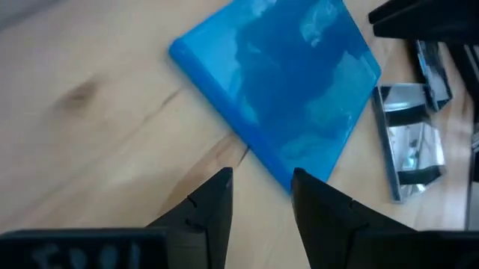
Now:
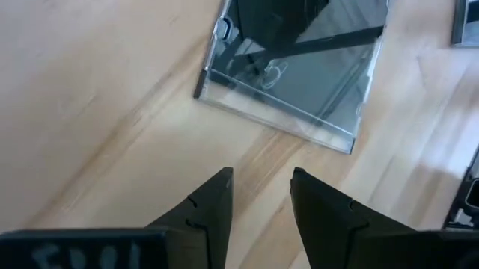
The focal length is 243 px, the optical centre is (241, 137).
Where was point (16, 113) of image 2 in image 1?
out of view
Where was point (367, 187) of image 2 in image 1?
out of view
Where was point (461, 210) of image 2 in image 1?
out of view
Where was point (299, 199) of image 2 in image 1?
on the gripper
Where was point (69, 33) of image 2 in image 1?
out of view
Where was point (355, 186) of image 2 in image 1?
out of view
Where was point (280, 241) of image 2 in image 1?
out of view
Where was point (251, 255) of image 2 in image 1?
out of view
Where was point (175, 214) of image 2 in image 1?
on the gripper
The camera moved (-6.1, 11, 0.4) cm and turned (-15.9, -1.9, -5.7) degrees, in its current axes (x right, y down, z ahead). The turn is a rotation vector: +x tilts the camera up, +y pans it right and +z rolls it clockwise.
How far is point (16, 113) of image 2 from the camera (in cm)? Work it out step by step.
Same point in image 1: out of view, so can't triangulate
Depth ≈ 8.2 cm
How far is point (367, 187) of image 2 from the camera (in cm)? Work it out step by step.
Same point in image 1: out of view, so can't triangulate
Depth ≈ 20.6 cm
